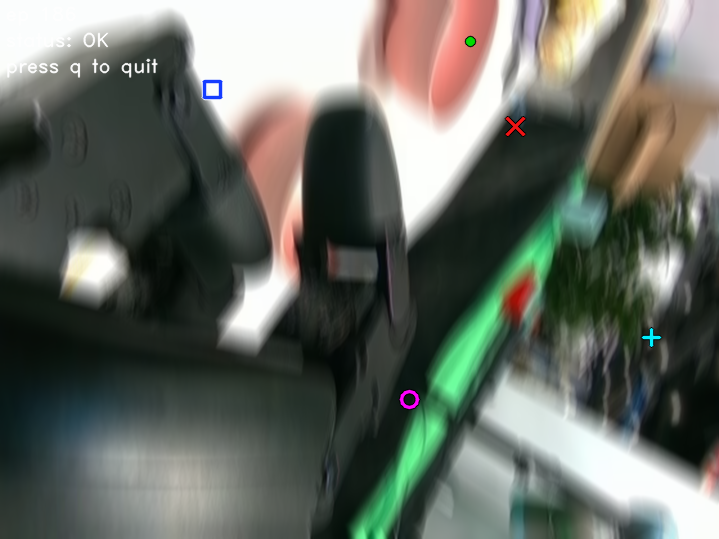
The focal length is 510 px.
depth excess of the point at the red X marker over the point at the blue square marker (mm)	731
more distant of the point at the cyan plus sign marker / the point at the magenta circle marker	point at the cyan plus sign marker
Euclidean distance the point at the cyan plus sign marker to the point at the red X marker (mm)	4407
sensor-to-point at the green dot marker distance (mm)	421
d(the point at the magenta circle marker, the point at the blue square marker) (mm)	797
